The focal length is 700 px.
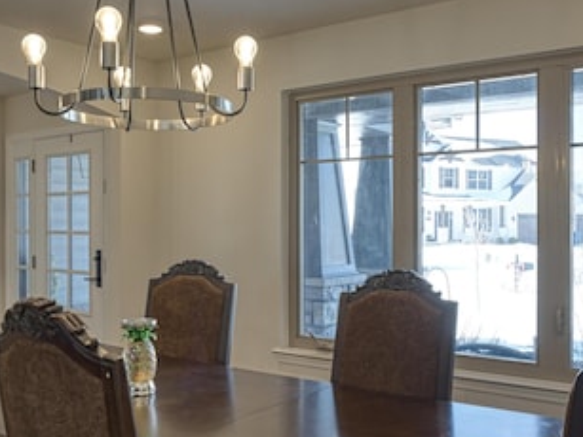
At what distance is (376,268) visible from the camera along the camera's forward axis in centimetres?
391

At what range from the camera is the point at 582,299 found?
10.7 feet

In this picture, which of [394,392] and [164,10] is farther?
[164,10]

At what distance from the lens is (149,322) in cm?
243

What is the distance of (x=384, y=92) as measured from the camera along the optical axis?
12.8ft

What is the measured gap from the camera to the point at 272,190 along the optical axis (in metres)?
4.22

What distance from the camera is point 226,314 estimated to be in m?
3.02

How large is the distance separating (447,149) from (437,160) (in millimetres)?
77

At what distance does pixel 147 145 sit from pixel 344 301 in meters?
2.49

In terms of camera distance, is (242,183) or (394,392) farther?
(242,183)

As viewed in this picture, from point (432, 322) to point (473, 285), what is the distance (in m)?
1.19

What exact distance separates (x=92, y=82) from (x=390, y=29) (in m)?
1.82

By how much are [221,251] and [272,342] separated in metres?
0.68

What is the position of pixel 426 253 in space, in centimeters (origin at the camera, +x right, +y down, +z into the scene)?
(71, 19, 373)

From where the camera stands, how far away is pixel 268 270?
422 centimetres

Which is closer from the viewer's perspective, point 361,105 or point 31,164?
point 361,105

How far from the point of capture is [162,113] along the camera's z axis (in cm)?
478

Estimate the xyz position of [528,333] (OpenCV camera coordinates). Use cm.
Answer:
(115, 56, 339)

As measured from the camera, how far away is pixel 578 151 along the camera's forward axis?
3.28 meters

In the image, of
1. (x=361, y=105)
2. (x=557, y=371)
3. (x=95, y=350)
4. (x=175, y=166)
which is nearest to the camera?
(x=95, y=350)

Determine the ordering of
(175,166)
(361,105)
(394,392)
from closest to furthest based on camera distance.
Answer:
1. (394,392)
2. (361,105)
3. (175,166)

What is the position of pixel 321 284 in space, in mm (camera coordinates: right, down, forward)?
(178, 390, 4126)

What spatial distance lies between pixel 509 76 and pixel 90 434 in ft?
9.20
